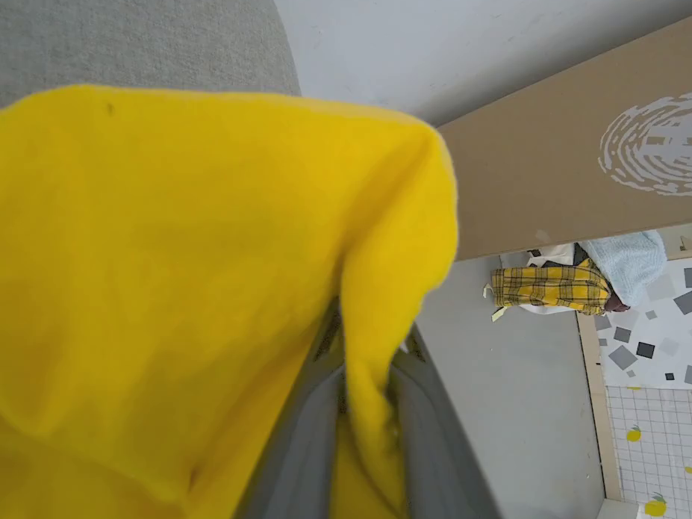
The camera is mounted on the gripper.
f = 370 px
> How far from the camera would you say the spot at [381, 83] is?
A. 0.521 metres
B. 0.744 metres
A
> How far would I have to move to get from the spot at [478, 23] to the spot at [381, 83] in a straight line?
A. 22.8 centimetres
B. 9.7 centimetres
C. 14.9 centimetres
C
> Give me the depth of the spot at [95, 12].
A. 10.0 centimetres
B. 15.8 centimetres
B
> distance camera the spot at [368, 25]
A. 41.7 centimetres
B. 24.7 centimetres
A
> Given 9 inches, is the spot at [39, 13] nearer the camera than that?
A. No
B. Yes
B
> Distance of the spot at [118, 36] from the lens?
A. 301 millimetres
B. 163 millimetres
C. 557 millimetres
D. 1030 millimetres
B
